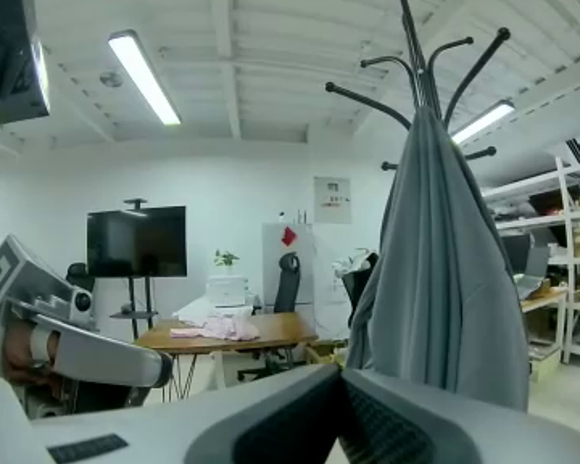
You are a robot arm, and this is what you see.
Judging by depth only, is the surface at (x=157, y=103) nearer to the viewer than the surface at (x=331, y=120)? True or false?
True.
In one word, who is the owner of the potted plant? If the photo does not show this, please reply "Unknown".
Unknown
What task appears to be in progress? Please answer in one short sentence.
The task is not clear from the photo, although it may involve handling the pink fabric.
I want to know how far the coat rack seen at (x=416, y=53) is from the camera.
Approx. 0.40m.
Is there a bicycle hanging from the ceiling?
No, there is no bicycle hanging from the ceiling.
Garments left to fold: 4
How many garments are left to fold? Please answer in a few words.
4 garments
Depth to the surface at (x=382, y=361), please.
Approx. 0.30m.
